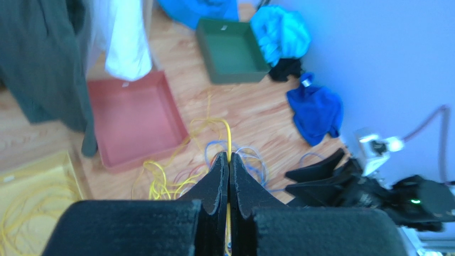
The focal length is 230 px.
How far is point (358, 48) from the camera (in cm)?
69.1
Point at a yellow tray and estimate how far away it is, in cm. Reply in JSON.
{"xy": [40, 187], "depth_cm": 43.1}
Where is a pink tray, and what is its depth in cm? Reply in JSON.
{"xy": [141, 132], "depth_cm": 54.4}
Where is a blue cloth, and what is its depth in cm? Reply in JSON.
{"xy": [316, 105], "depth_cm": 73.2}
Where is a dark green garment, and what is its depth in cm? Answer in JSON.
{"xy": [41, 23], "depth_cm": 28.2}
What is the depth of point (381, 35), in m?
0.632
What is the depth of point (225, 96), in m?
0.680
